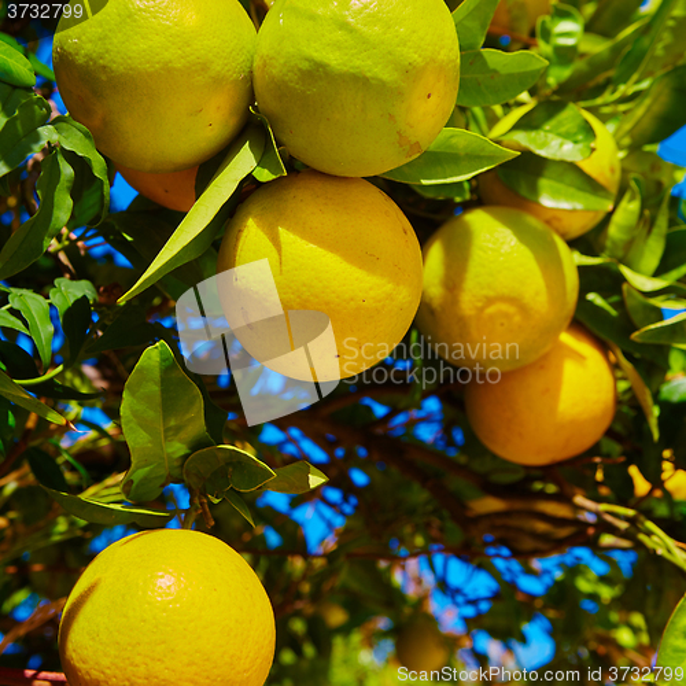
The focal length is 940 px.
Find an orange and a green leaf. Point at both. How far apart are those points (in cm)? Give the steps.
Orange: at (495, 288), depth ~ 42.0 cm
Green leaf: at (205, 210), depth ~ 32.0 cm
Offset in the image plane ~ 11.7 cm
Depth offset = 42.0 - 32.0 = 10.0 cm
Total distance = sqrt(offset in the image plane**2 + depth offset**2) = sqrt(11.7**2 + 10.0**2) = 15.4 cm
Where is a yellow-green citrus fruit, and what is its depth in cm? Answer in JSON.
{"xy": [332, 261], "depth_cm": 33.9}
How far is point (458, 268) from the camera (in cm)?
42.7
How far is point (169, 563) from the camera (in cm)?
32.3
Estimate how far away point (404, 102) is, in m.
0.329
